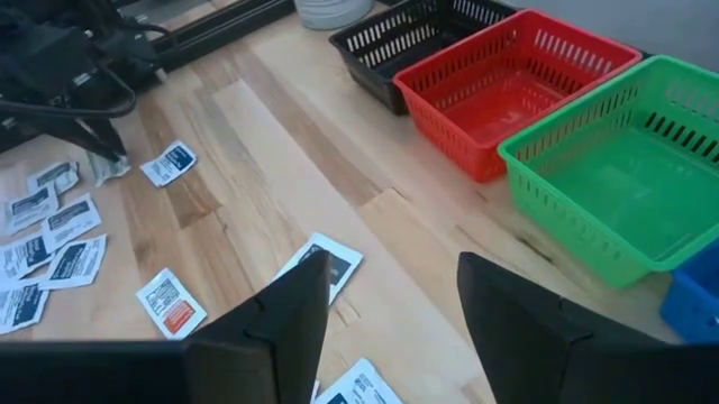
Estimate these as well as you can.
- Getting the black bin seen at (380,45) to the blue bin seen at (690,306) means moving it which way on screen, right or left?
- Right.
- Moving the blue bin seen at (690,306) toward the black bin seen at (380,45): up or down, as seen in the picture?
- Up.
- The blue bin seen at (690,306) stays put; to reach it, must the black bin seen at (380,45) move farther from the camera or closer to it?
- Closer.
